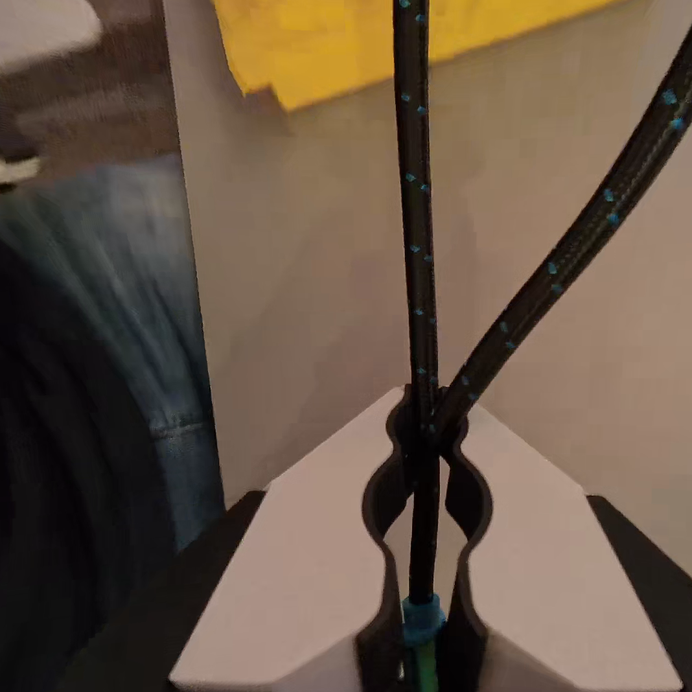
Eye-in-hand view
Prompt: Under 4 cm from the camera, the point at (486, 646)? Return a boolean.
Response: False

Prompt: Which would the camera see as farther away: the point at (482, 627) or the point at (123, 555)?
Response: point at (123, 555)

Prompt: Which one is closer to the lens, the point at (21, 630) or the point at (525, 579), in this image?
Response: point at (525, 579)

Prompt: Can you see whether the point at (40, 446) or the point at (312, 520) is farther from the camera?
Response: point at (40, 446)

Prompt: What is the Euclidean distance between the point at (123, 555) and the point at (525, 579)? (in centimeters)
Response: 31

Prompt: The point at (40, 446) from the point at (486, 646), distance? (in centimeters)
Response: 32

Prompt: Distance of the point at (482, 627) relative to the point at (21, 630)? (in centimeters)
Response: 30

